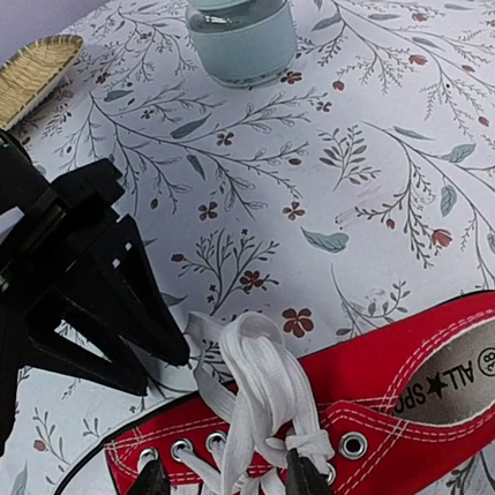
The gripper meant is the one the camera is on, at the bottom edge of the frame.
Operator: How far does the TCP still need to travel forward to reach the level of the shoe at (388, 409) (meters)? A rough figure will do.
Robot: 0.03 m along the approach axis.
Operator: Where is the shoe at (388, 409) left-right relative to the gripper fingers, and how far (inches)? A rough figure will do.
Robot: 2 in to the right, roughly.
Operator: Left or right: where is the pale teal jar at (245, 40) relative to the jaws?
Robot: Right, as far as I can tell.
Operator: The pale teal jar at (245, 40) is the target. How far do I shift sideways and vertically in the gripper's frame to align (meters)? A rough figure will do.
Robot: Shift 0.02 m to the right and 0.13 m up.
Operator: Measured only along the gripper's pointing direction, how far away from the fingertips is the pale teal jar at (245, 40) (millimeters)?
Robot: About 228 mm, forward only.
